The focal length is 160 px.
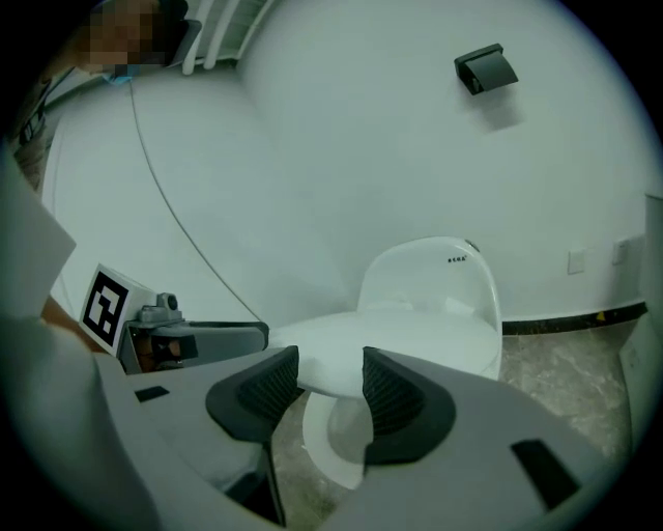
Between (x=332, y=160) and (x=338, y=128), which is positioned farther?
(x=332, y=160)

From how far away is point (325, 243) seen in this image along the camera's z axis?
1.062 m

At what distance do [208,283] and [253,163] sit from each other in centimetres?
75.9

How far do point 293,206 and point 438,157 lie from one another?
82.8 cm

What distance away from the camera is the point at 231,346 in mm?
113

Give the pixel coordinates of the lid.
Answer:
(414,337)

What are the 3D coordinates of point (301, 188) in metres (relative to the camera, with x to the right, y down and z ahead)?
(-0.198, -0.519, 0.974)

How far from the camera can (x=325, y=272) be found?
3.428 ft

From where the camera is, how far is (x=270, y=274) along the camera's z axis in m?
0.814

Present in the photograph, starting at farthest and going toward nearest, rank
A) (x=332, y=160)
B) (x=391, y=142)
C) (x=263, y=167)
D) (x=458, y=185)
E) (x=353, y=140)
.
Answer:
(x=263, y=167)
(x=332, y=160)
(x=353, y=140)
(x=391, y=142)
(x=458, y=185)

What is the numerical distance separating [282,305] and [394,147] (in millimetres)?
928

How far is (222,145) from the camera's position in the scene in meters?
0.700

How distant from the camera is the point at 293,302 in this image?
2.852 feet

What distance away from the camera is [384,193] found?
2.163ft

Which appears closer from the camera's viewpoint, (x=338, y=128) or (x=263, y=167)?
(x=338, y=128)

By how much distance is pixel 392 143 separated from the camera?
52.6 centimetres

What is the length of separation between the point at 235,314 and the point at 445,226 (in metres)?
1.020

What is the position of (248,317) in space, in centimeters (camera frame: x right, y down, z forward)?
(-41.5, 25.9, 70.5)
